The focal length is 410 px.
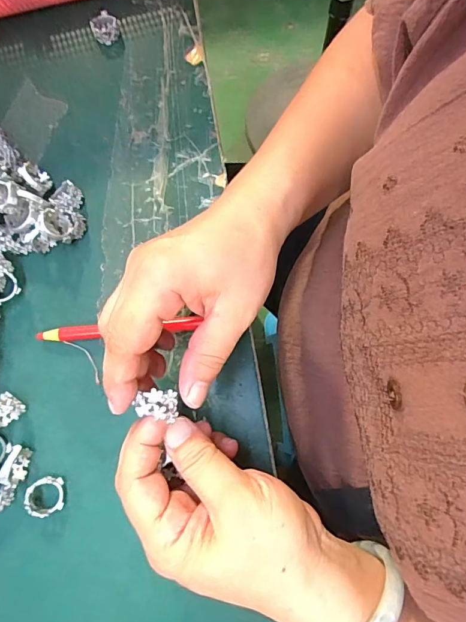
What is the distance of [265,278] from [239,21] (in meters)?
1.258

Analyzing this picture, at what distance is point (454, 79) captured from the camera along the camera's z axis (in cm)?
15.8

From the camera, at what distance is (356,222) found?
0.653ft

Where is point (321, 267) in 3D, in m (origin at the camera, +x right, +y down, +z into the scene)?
(0.067, -0.033, 0.300)

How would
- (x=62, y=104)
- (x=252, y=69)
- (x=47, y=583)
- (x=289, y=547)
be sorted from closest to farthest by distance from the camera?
(x=289, y=547)
(x=47, y=583)
(x=62, y=104)
(x=252, y=69)

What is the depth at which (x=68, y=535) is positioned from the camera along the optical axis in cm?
26.5

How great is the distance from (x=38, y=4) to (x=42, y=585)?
16.57 inches

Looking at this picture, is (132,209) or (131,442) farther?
(132,209)

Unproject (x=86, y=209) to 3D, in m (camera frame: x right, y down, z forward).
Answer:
(-0.108, -0.075, 0.301)

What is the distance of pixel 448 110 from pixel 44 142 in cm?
28.4

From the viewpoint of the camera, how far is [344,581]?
19.3 centimetres

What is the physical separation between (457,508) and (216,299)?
0.130m

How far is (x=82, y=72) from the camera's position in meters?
0.321

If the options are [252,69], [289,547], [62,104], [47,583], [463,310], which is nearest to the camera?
[463,310]

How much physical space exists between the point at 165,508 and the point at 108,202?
21.2 centimetres

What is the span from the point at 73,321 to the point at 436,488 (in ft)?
0.782

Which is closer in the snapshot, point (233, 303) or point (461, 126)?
point (461, 126)

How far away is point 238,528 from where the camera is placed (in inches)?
7.10

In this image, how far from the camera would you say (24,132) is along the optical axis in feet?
1.028

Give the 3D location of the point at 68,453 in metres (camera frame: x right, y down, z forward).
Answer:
(-0.108, 0.093, 0.274)

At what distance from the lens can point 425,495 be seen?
0.162m

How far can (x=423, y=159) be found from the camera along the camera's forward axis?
166 millimetres
